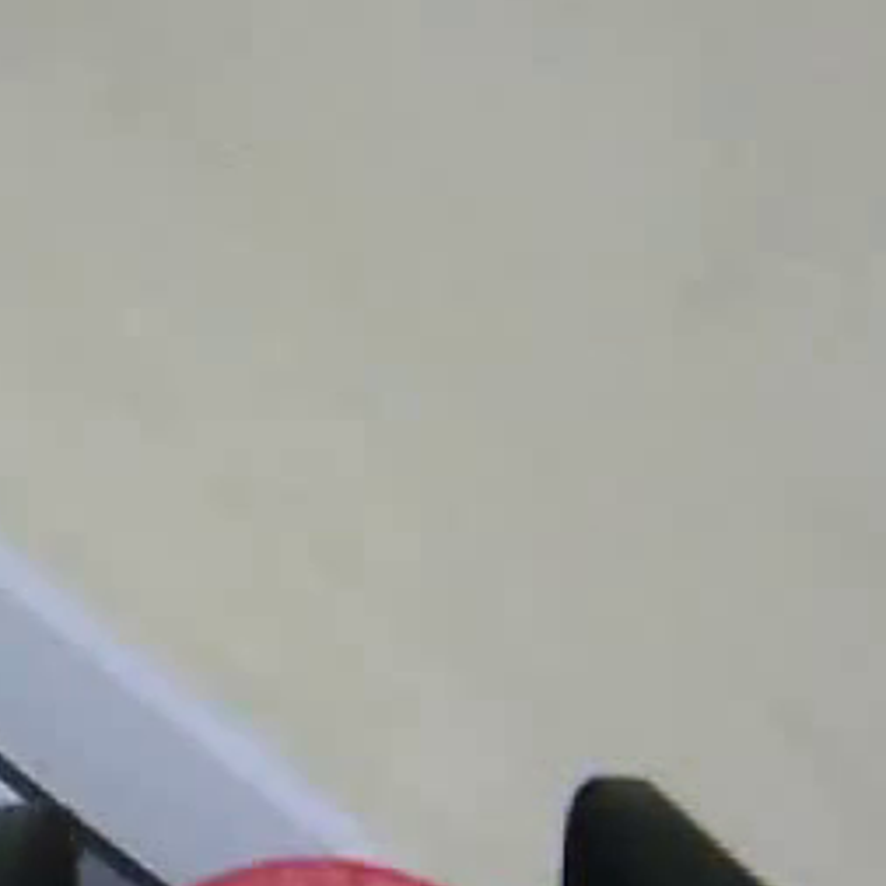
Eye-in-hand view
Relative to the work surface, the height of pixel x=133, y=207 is 0 centimeters.
